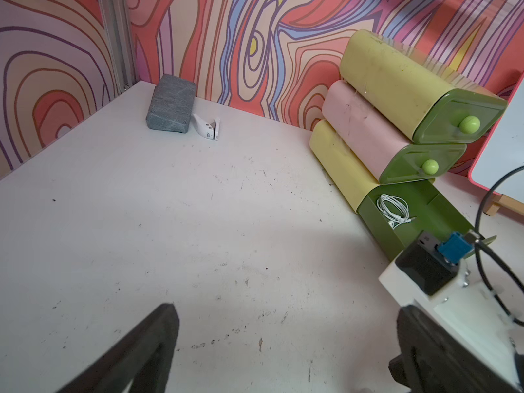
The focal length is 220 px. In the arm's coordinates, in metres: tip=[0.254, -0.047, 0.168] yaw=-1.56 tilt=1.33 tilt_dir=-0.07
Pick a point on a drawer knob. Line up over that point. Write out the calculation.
Drawer knob: at (469, 124)
Going straight down, the gripper lands at: (240, 391)
Offset right in the image ≈ 0.243 m
Offset up in the image ≈ 0.245 m
Image right, in the arm's axes = (cos(yaw), sin(yaw)) = (cos(-1.56), sin(-1.56)) = (0.011, -1.000)
Image up, in the arm's axes = (-sin(yaw), cos(yaw)) = (1.000, 0.011)
Move = offset right × image right + offset up × image up = 0.243 × (0.011, -1.000) + 0.245 × (1.000, 0.011) = (0.248, -0.240) m
New position = tip + move = (0.254, -0.047) + (0.248, -0.240) = (0.502, -0.287) m
Distance to move = √(0.248² + (-0.240)²) = 0.345 m
Lined up before moving (within 0.02 m)? 0.345 ≥ 0.02, so no
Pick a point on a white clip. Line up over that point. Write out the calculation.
White clip: at (207, 130)
Going straight down, the gripper lands at: (240, 391)
Offset right in the image ≈ -0.127 m
Offset up in the image ≈ 0.347 m
Image right, in the arm's axes = (cos(yaw), sin(yaw)) = (cos(-1.56), sin(-1.56)) = (0.011, -1.000)
Image up, in the arm's axes = (-sin(yaw), cos(yaw)) = (1.000, 0.011)
Move = offset right × image right + offset up × image up = -0.127 × (0.011, -1.000) + 0.347 × (1.000, 0.011) = (0.346, 0.131) m
New position = tip + move = (0.254, -0.047) + (0.346, 0.131) = (0.600, 0.084) m
Distance to move = √(0.346² + 0.131²) = 0.370 m
Lined up before moving (within 0.02 m)? 0.370 ≥ 0.02, so no
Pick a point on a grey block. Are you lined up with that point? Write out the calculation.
Grey block: at (170, 109)
Going straight down, the gripper lands at: (240, 391)
Offset right in the image ≈ -0.197 m
Offset up in the image ≈ 0.359 m
Image right, in the arm's axes = (cos(yaw), sin(yaw)) = (cos(-1.56), sin(-1.56)) = (0.011, -1.000)
Image up, in the arm's axes = (-sin(yaw), cos(yaw)) = (1.000, 0.011)
Move = offset right × image right + offset up × image up = -0.197 × (0.011, -1.000) + 0.359 × (1.000, 0.011) = (0.357, 0.201) m
New position = tip + move = (0.254, -0.047) + (0.357, 0.201) = (0.611, 0.154) m
Distance to move = √(0.357² + 0.201²) = 0.410 m
Lined up (within 0.02 m)? 0.410 ≥ 0.02, so no
